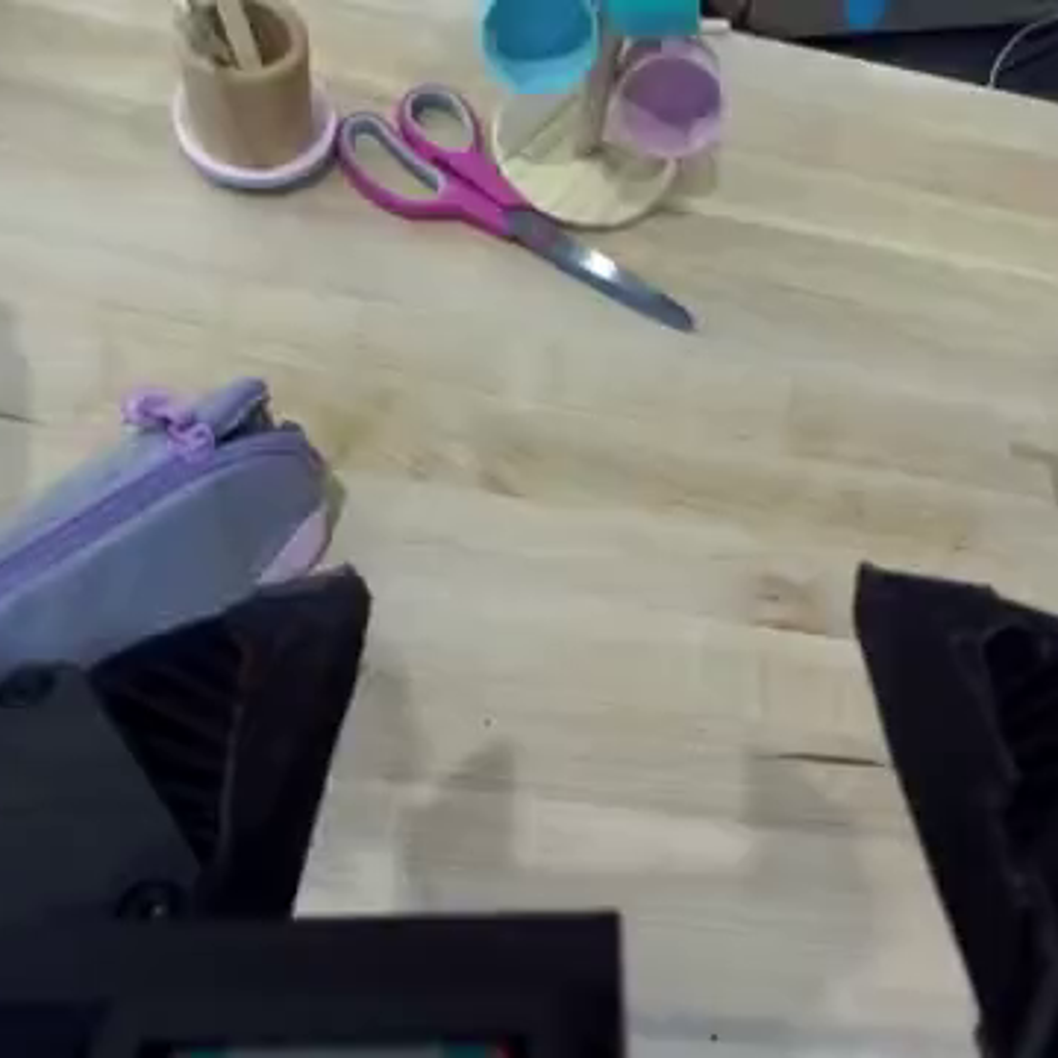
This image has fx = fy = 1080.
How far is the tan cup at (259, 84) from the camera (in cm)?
49.2
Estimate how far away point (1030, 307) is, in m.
0.61
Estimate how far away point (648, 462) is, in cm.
53.4
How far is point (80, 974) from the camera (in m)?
0.10
